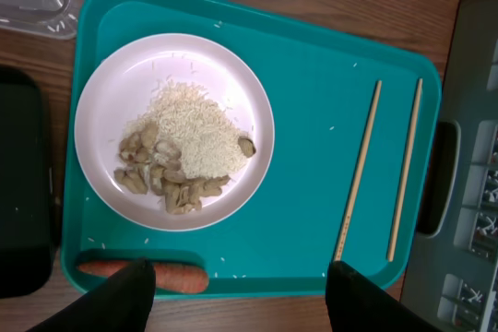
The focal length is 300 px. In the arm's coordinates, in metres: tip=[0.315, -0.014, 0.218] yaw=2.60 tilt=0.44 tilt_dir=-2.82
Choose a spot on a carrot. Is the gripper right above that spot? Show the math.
Carrot: at (182, 278)
Where the gripper would land: (179, 175)
Error right in the picture ≈ 0.001 m
Error up in the picture ≈ -0.107 m
Picture right, in the arm's axes = (cos(yaw), sin(yaw)) = (cos(2.60), sin(2.60)) = (-0.857, 0.516)
Picture up, in the arm's axes = (-sin(yaw), cos(yaw)) = (-0.516, -0.857)
Move = error right · picture right + error up · picture up = 0.001 · (-0.857, 0.516) + (-0.107) · (-0.516, -0.857) = (0.054, 0.092) m
Goal = tip + move = (0.315, -0.014) + (0.054, 0.092) = (0.369, 0.078) m
Length of the move = √(0.054² + 0.092²) = 0.107 m
Lined up (within 0.02 m)? 0.107 ≥ 0.02, so no
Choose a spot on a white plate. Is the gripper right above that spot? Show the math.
White plate: at (182, 58)
Where the gripper would land: (179, 175)
Error right in the picture ≈ 0.006 m
Error up in the picture ≈ 0.111 m
Picture right, in the arm's axes = (cos(yaw), sin(yaw)) = (cos(2.60), sin(2.60)) = (-0.857, 0.516)
Picture up, in the arm's axes = (-sin(yaw), cos(yaw)) = (-0.516, -0.857)
Move = error right · picture right + error up · picture up = 0.006 · (-0.857, 0.516) + 0.111 · (-0.516, -0.857) = (-0.062, -0.092) m
Goal = tip + move = (0.315, -0.014) + (-0.062, -0.092) = (0.253, -0.106) m
Length of the move = √((-0.062)² + (-0.092)²) = 0.111 m
Lined up (within 0.02 m)? 0.111 ≥ 0.02, so no
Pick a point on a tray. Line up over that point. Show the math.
Tray: at (264, 252)
Where the gripper would land: (179, 175)
Error right in the picture ≈ 0.097 m
Error up in the picture ≈ -0.098 m
Picture right, in the arm's axes = (cos(yaw), sin(yaw)) = (cos(2.60), sin(2.60)) = (-0.857, 0.516)
Picture up, in the arm's axes = (-sin(yaw), cos(yaw)) = (-0.516, -0.857)
Move = error right · picture right + error up · picture up = 0.097 · (-0.857, 0.516) + (-0.098) · (-0.516, -0.857) = (-0.033, 0.134) m
Goal = tip + move = (0.315, -0.014) + (-0.033, 0.134) = (0.282, 0.120) m
Length of the move = √((-0.033)² + 0.134²) = 0.138 m
Lined up already (within 0.02 m)? 0.138 ≥ 0.02, so no
